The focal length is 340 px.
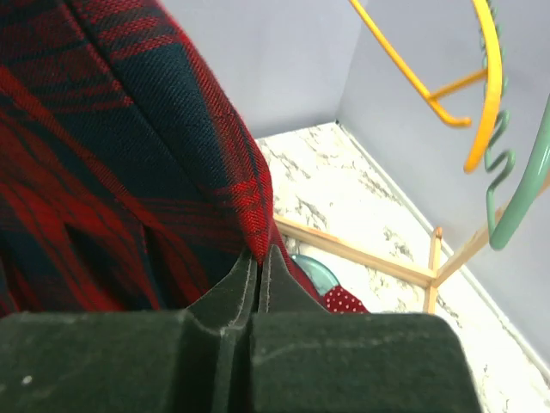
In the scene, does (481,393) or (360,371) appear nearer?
(360,371)

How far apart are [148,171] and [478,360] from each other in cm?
64.5

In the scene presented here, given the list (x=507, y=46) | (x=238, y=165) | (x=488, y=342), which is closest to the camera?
(x=238, y=165)

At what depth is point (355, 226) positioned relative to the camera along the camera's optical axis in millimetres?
710

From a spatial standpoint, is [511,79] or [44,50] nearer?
[44,50]

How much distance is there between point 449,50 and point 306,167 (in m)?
0.367

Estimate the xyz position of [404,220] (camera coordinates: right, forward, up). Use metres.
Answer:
(0.277, 0.734, -0.027)

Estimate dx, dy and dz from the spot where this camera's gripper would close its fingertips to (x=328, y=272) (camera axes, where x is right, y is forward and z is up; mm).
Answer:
(89, 396, -83)

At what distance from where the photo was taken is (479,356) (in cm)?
56.7

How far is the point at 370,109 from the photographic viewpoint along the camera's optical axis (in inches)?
32.35

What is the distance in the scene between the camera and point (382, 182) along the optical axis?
80.1 centimetres

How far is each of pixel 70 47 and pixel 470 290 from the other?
730mm

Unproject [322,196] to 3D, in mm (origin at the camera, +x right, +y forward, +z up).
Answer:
(101, 754, 26)

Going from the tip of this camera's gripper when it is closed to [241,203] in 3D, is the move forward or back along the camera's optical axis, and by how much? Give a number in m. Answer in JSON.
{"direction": "back", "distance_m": 0.035}

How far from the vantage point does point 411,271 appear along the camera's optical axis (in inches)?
24.23

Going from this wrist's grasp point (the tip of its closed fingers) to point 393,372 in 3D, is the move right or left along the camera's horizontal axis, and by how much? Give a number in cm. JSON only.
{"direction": "right", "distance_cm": 1.7}

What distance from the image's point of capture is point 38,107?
4.31 inches

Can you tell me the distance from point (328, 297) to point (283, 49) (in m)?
0.533

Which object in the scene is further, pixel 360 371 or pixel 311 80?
pixel 311 80

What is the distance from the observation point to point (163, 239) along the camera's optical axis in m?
0.153

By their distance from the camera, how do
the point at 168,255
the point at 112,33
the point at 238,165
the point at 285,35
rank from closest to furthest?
the point at 112,33 < the point at 238,165 < the point at 168,255 < the point at 285,35

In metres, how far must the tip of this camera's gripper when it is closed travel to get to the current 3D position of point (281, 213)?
0.564

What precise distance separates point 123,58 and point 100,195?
70mm

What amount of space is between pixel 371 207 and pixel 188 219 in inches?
26.09

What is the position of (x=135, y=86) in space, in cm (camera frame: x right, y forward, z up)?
(-4.0, 9.4, 3.4)

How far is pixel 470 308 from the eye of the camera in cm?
62.1

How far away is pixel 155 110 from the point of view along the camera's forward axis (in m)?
0.098
